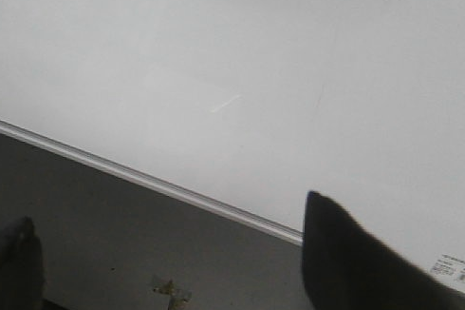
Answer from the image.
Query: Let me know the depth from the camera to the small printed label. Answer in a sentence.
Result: From the lens, the small printed label is about 433 mm away.
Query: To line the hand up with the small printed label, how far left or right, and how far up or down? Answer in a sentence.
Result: To face the small printed label head-on, the hand should translate 256 mm to the right and 211 mm down.
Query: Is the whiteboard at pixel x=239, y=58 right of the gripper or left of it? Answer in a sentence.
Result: To reach the whiteboard, the hand has to go right.
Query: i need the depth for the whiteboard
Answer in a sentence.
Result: From where the picture was taken, the whiteboard is about 389 mm away.
